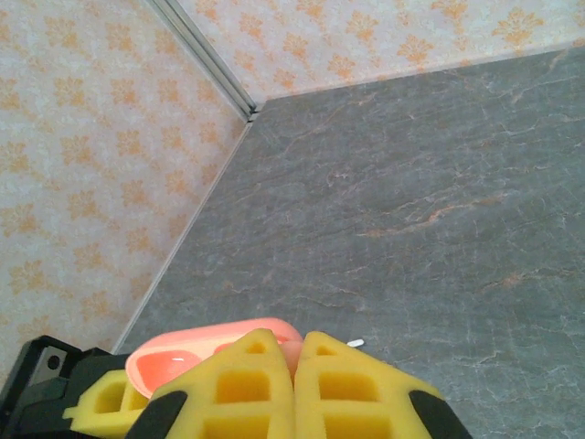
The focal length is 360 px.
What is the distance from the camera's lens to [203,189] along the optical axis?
2.685ft

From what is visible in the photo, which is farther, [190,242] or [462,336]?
[190,242]

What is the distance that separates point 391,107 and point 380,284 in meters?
0.31

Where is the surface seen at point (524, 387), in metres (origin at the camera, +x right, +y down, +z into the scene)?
(0.193, 0.144, 0.299)

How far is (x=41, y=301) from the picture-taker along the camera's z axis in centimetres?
58.9

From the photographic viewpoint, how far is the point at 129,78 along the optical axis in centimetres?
67.1

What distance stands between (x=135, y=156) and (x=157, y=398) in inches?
27.92

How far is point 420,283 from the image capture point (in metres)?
0.40

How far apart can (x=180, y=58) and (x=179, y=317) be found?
1.734ft

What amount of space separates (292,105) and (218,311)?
447 mm

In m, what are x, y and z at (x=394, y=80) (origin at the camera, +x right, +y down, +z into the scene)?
(0.171, -0.236, 0.621)

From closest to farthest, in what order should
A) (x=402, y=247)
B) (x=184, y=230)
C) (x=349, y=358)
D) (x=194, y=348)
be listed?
(x=349, y=358) < (x=194, y=348) < (x=402, y=247) < (x=184, y=230)

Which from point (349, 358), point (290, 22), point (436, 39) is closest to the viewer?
point (349, 358)

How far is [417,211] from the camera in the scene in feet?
1.48

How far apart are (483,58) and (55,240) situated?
2.460 feet

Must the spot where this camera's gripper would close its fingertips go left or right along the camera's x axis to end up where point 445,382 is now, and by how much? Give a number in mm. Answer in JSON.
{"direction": "right", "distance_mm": 139}

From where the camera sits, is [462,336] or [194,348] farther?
[462,336]

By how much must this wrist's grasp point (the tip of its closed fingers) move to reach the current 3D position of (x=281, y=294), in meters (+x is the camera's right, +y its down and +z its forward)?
(-0.021, 0.071, 0.396)

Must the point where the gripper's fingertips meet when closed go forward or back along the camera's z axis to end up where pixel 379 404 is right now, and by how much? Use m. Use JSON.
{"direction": "back", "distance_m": 0.034}

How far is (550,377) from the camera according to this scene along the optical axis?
294mm

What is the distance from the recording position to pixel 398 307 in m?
0.39

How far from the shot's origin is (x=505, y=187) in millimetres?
406

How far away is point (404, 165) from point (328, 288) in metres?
0.20

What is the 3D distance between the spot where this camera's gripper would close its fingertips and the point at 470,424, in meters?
0.29

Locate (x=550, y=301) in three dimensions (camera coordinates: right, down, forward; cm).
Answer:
(23.3, 7.7, 32.3)

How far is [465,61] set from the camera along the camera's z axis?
555mm

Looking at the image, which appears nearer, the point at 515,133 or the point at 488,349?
the point at 488,349
